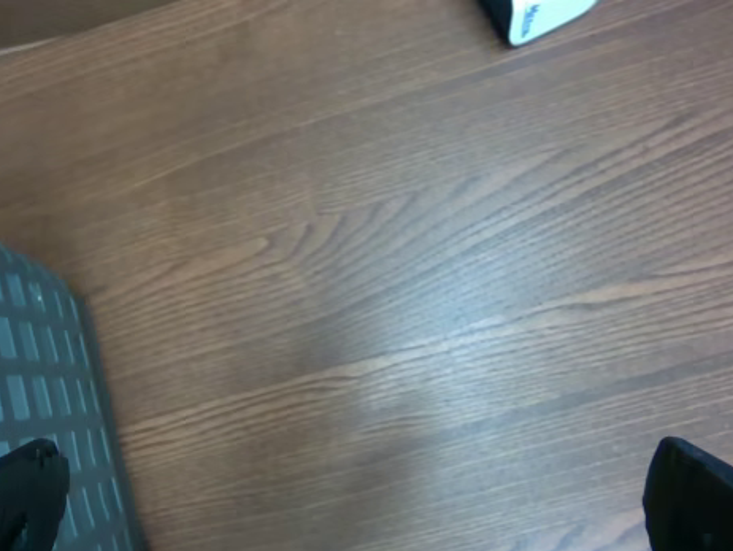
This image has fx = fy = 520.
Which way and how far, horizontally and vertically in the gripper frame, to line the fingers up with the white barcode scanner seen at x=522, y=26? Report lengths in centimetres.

right by 15.1 and up by 8.0

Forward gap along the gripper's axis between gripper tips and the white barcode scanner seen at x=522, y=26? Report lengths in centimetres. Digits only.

40.6

